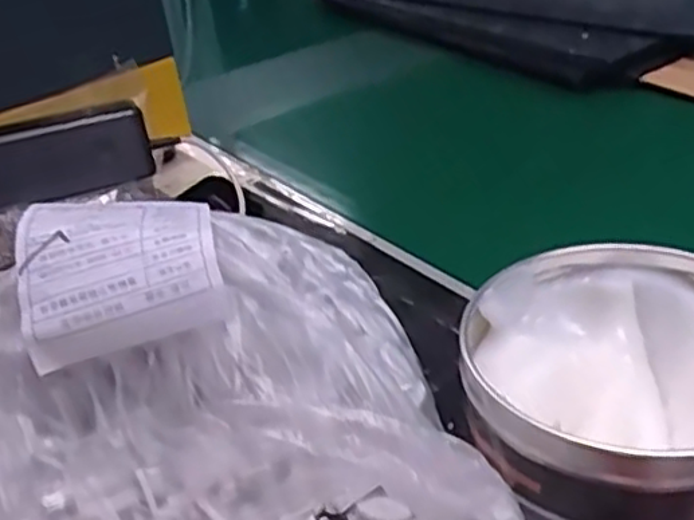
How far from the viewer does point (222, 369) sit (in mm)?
290

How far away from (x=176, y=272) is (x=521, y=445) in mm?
136

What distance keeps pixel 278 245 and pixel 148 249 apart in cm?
7.7

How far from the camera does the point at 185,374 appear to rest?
29.3cm

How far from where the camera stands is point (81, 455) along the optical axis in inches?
11.60

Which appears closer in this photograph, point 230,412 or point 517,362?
point 230,412

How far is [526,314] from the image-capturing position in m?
0.363

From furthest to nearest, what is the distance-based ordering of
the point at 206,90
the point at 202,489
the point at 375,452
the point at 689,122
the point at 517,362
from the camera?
the point at 206,90
the point at 689,122
the point at 517,362
the point at 202,489
the point at 375,452

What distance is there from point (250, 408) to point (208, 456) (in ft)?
0.092

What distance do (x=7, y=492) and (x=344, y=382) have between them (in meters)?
0.125

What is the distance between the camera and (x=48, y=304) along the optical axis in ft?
0.978

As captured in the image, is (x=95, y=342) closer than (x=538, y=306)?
Yes

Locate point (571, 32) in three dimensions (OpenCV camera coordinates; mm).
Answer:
(233, -237, 852)

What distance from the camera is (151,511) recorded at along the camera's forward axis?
0.296 meters

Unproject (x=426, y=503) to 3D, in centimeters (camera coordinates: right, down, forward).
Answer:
(2.7, 8.2, 27.8)

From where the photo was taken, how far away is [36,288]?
30.1cm

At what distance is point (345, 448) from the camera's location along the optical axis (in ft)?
0.884

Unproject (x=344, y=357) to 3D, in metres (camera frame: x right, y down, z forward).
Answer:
(-0.001, 0.036, 0.304)

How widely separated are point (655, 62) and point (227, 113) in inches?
19.82

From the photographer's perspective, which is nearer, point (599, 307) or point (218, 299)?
point (218, 299)

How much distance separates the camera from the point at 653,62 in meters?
0.792

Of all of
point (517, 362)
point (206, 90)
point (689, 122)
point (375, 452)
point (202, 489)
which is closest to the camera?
point (375, 452)

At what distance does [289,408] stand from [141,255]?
0.078 metres
